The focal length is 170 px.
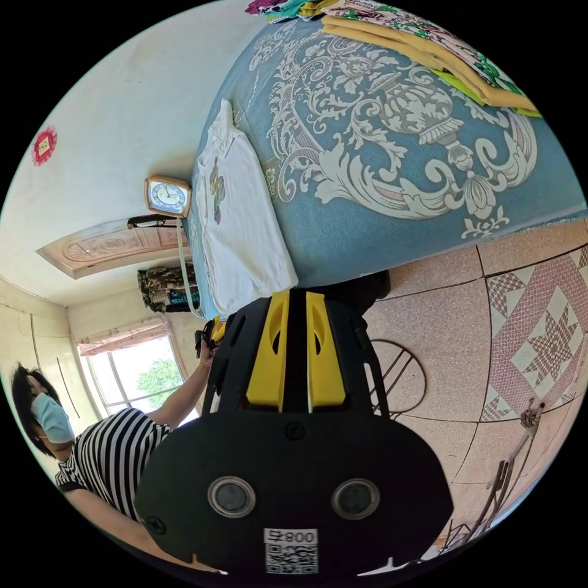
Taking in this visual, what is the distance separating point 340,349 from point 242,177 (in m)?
0.45

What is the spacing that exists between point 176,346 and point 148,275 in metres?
1.57

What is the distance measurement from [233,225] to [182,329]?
3.41 meters

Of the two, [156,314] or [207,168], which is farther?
[156,314]

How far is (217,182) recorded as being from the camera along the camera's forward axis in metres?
0.52

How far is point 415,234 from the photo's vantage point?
5.54 inches

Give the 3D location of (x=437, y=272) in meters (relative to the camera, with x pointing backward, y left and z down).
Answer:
(-0.540, -0.561, -0.106)

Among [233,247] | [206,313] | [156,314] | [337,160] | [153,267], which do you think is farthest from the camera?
[156,314]

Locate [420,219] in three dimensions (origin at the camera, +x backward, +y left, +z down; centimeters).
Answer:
(-12.6, -11.7, -7.5)

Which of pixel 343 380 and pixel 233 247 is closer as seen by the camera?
pixel 343 380

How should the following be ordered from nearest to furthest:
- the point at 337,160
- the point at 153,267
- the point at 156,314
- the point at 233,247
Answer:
the point at 337,160
the point at 233,247
the point at 153,267
the point at 156,314

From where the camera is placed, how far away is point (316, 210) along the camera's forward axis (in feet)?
0.68

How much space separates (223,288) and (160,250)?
2.29 meters

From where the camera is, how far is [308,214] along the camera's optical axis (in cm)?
21.9

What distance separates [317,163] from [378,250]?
137 millimetres

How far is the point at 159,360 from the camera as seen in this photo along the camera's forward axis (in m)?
2.77

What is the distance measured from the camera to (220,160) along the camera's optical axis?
0.46m

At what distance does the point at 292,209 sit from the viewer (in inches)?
9.47

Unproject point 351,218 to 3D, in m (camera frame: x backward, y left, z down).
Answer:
(-0.173, -0.063, -0.089)

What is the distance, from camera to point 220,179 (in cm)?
47.9

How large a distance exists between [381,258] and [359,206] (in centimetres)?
6.8

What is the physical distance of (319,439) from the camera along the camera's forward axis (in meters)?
0.04

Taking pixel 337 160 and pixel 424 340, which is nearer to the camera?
pixel 337 160
